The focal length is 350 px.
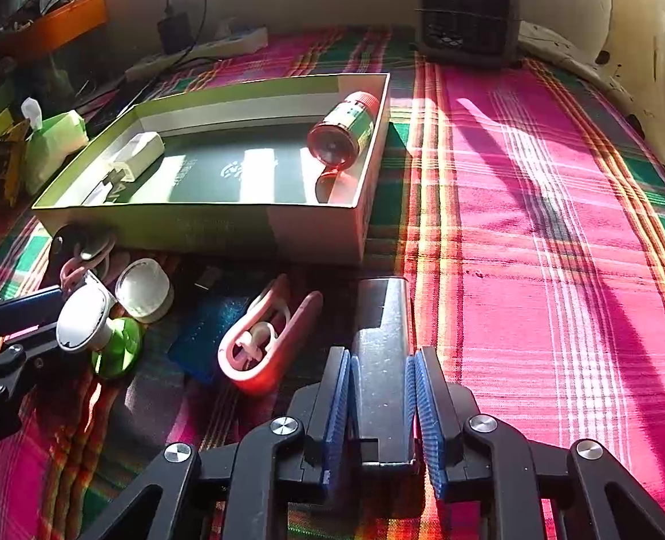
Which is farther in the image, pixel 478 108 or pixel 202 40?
pixel 202 40

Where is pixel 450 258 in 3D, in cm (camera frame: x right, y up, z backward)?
(5.4, 0.5, -15.4)

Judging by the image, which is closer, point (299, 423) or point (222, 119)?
point (299, 423)

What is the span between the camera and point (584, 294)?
0.13 m

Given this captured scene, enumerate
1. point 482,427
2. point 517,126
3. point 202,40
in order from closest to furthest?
point 482,427, point 517,126, point 202,40

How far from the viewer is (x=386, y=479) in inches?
3.72

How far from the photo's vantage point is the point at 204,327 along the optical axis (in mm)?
134

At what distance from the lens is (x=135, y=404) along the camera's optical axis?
5.03 inches

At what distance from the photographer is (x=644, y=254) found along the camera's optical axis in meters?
0.14

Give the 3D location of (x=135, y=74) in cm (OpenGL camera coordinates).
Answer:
(-34.7, 32.6, -46.4)

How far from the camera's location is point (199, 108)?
26.4cm

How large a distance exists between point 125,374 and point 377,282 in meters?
0.12

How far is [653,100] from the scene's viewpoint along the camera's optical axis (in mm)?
287

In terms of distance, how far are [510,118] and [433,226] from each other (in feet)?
0.49

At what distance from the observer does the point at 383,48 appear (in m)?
0.38

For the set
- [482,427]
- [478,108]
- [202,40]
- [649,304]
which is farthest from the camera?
[202,40]

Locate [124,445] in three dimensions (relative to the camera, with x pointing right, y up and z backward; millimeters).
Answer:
(-90, -72, -116)

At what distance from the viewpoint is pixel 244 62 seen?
1.309 ft

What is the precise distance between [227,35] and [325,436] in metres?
0.58

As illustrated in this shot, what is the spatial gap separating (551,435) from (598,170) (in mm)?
191

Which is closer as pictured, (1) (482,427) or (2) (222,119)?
(1) (482,427)

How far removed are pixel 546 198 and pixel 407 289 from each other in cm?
10.9

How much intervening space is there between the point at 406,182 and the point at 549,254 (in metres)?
0.09
